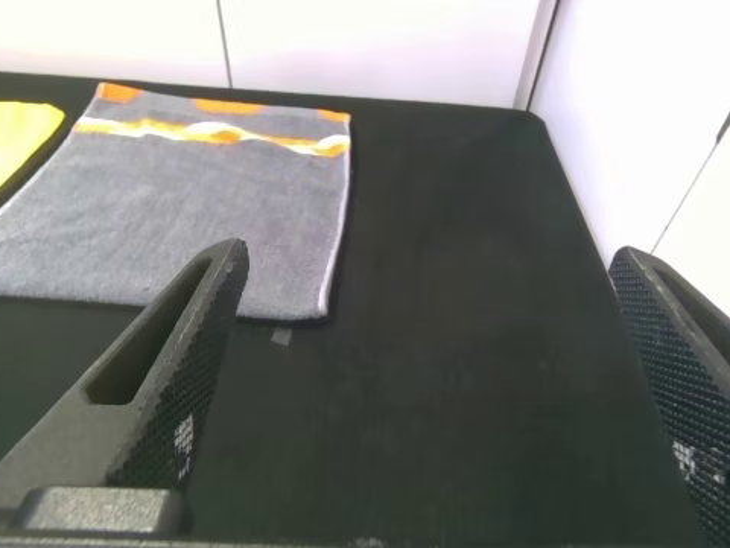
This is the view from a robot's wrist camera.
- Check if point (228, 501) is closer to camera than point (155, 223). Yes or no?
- Yes.
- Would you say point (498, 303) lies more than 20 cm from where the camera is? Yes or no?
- Yes.
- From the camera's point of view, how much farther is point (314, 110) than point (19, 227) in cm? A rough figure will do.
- 18 cm.
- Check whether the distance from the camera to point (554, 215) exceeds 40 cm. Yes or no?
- Yes.
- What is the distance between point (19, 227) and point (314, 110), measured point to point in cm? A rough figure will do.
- 35 cm.
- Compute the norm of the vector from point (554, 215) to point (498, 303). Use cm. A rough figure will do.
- 16 cm.
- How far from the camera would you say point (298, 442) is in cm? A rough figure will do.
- 33 cm.
